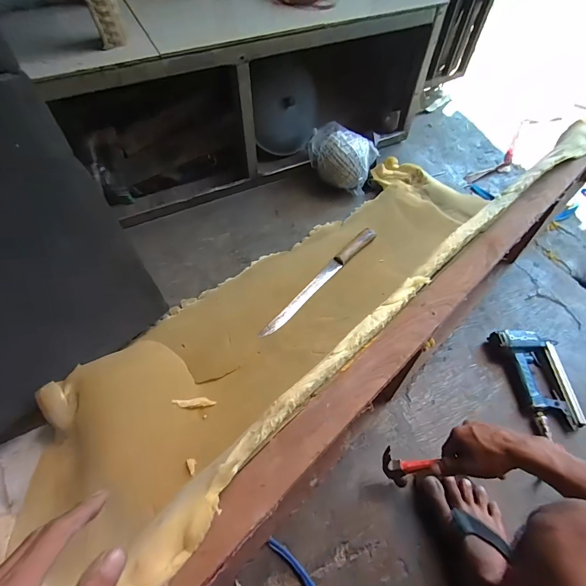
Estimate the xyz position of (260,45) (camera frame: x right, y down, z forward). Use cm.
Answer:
(-7.7, -58.9, 79.5)

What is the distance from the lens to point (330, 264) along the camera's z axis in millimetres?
859

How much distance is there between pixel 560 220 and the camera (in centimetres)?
118.5

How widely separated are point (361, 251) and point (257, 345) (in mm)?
376

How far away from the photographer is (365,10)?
1.15 metres

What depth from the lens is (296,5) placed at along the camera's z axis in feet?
2.95

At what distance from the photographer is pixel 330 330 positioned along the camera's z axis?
2.391 ft

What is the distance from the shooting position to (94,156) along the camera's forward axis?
87.2 cm

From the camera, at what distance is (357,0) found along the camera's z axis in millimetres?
1133

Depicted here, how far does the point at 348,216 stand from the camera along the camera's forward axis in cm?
96.5

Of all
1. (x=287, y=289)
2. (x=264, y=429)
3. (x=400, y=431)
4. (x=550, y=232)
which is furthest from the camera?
(x=550, y=232)

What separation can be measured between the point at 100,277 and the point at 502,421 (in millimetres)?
858

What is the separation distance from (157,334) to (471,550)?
68.0 cm

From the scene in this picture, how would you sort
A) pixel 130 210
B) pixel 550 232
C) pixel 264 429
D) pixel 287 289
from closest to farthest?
pixel 264 429 < pixel 287 289 < pixel 130 210 < pixel 550 232

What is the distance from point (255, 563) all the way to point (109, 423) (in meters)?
0.33

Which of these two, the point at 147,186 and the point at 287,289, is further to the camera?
the point at 147,186

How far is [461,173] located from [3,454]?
1578 millimetres

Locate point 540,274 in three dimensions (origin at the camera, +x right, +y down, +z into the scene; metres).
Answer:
(0.638, -0.049, 0.863)

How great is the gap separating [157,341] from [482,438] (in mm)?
614

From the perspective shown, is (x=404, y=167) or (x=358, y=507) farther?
(x=404, y=167)

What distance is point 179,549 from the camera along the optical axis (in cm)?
29.3

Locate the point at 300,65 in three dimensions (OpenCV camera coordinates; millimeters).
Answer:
(20, -611, 899)
